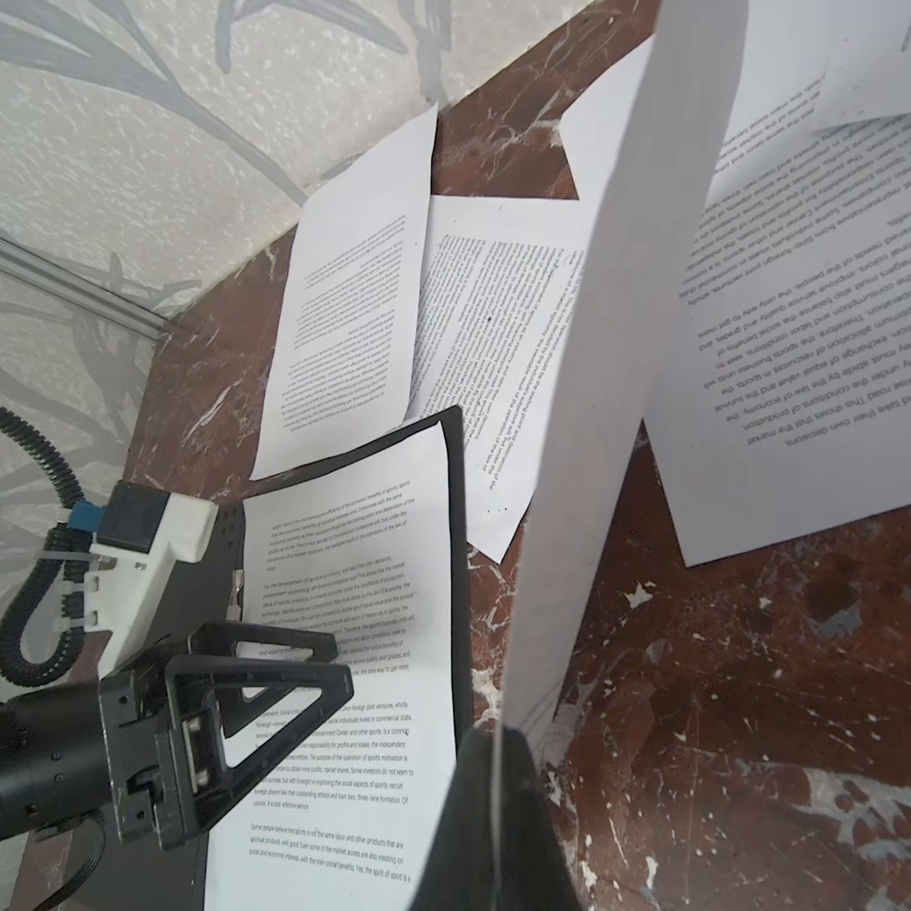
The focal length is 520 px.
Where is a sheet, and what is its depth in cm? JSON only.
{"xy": [336, 393], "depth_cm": 43.1}
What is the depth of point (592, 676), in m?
0.240
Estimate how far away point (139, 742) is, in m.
0.217
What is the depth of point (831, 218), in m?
0.231
